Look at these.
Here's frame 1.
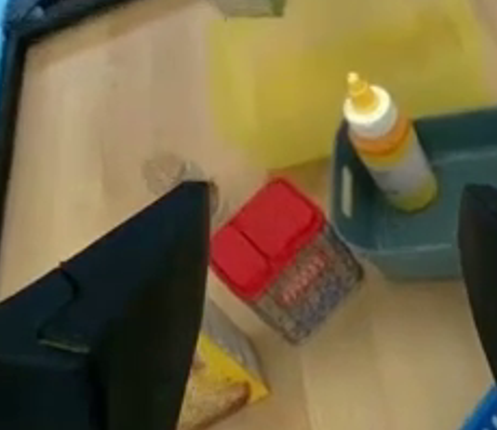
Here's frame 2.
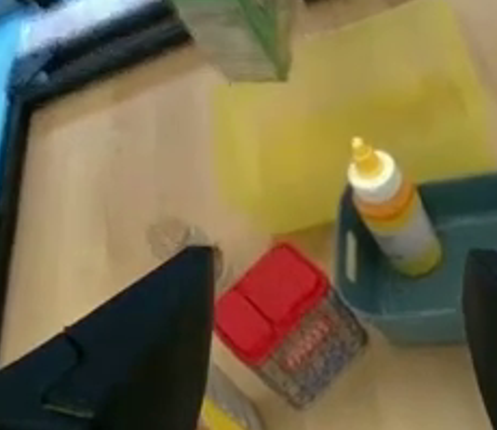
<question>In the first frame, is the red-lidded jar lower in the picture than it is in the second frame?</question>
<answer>no</answer>
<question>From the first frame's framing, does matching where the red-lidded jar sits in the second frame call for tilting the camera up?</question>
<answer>yes</answer>
